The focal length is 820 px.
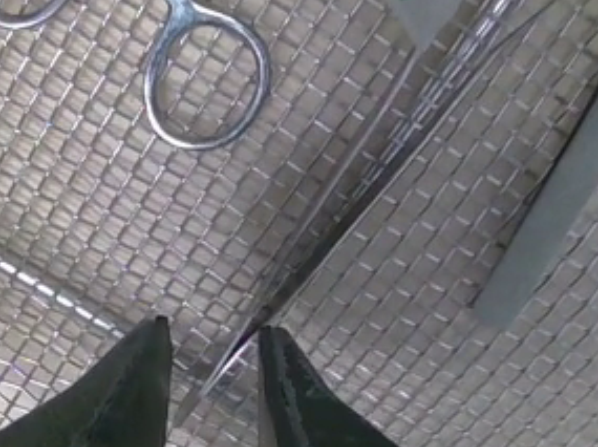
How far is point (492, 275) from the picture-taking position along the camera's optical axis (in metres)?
0.181

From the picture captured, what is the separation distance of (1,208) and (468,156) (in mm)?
103

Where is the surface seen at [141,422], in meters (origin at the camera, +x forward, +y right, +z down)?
(0.125, -0.024, 0.031)

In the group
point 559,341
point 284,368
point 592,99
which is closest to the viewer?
point 284,368

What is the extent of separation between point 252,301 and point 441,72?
64mm

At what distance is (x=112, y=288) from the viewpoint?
186mm

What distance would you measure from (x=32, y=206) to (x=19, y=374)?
1.70 inches

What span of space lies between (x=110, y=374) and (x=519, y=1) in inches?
4.16

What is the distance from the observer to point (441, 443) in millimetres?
196

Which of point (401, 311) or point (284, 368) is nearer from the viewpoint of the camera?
point (284, 368)

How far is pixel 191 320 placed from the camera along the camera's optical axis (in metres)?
0.188

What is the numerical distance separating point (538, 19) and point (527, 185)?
0.034 meters

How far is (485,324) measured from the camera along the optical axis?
185mm

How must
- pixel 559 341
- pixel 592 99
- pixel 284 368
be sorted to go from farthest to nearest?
1. pixel 559 341
2. pixel 592 99
3. pixel 284 368

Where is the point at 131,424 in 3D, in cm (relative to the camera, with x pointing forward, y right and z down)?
(11.6, -2.4, 2.9)

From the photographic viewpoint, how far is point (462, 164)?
0.173 metres

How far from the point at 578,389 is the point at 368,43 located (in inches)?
3.63

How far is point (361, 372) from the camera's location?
0.191 meters

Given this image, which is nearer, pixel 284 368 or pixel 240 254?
pixel 284 368

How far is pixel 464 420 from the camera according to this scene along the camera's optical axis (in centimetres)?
19.4

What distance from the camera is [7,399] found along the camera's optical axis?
0.191 meters

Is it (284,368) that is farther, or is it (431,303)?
(431,303)

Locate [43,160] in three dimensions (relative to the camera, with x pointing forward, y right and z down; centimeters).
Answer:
(17.7, -5.6, -1.4)
